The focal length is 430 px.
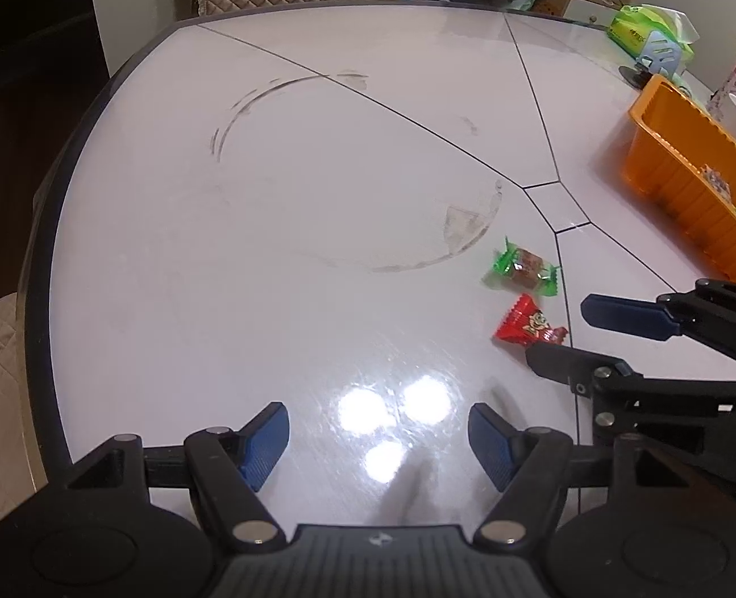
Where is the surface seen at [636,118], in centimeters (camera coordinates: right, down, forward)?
(22.7, -15.5, 28.5)

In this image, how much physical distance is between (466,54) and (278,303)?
0.367m

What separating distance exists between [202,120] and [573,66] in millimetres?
470

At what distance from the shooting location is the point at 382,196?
0.925 feet

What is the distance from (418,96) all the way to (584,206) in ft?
0.571

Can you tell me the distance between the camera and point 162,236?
24.3 centimetres

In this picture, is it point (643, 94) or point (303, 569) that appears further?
point (643, 94)

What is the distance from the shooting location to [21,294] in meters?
0.210

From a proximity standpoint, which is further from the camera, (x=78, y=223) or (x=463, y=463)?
(x=78, y=223)

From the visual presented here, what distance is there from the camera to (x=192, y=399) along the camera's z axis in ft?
0.655

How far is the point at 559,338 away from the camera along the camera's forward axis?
230 mm

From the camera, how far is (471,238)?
10.85 inches

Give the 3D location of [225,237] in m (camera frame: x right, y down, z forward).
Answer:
(-0.087, -0.038, 0.249)

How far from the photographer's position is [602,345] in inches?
9.91

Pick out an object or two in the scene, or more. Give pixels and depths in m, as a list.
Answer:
- orange tray (714, 204): 0.274 m
- red candy (530, 323): 0.230 m

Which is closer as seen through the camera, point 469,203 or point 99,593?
point 99,593

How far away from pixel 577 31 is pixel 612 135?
13.27 inches

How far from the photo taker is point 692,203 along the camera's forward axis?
0.972ft
